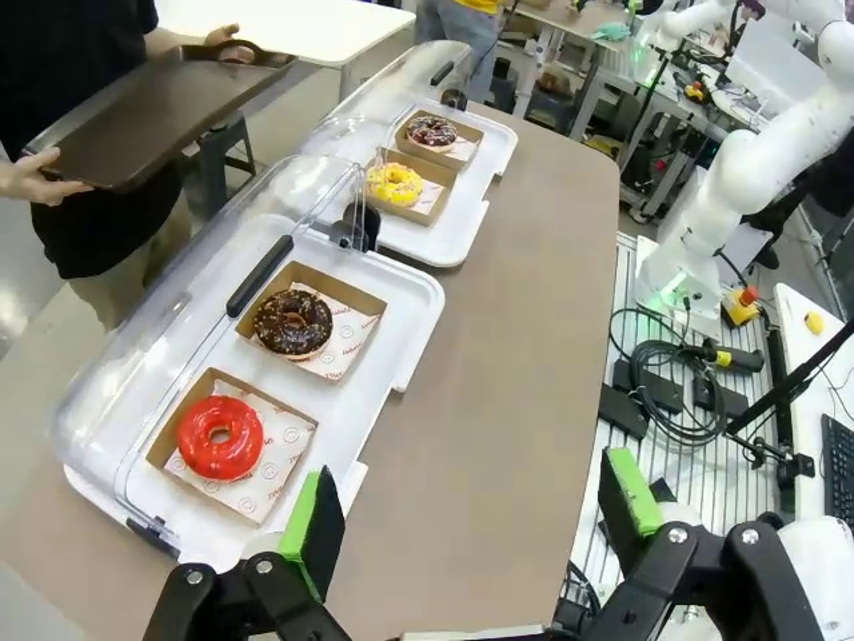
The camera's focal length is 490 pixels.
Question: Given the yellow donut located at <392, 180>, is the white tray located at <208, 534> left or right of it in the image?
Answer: left

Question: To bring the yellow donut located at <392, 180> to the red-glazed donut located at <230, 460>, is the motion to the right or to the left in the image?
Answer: left

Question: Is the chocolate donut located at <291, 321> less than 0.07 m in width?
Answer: no

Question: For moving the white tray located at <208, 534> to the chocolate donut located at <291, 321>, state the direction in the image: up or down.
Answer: up

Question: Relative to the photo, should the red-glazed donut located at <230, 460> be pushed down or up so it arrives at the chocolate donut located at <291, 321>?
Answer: up

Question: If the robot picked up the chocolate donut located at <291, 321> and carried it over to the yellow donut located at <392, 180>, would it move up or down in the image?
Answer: up

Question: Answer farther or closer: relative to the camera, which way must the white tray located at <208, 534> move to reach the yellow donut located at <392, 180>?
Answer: farther

